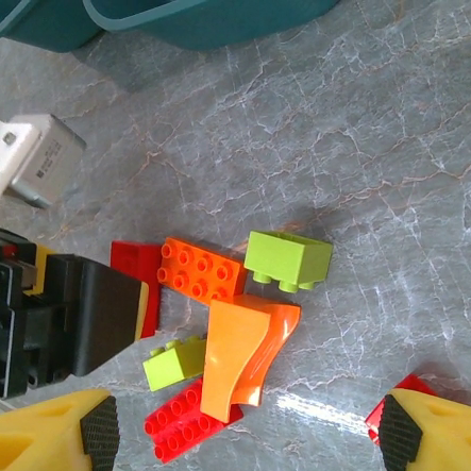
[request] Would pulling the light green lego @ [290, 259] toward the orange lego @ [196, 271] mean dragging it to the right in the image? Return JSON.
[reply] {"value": "no"}
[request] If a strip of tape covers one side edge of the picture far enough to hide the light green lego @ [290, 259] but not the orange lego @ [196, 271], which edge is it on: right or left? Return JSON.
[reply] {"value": "right"}
